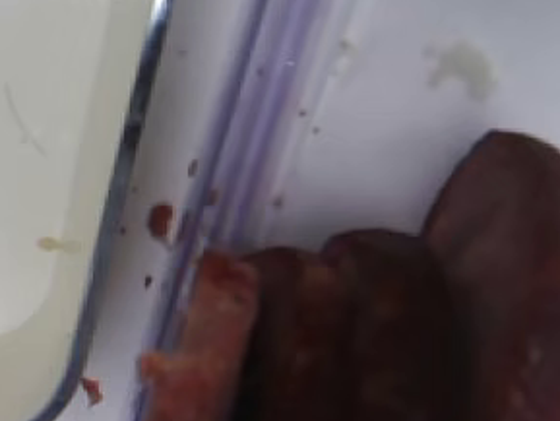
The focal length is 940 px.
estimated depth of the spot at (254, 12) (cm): 15.3
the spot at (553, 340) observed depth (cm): 11.9
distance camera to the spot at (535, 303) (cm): 12.0
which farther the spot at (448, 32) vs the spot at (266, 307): spot at (448, 32)
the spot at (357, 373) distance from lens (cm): 12.2
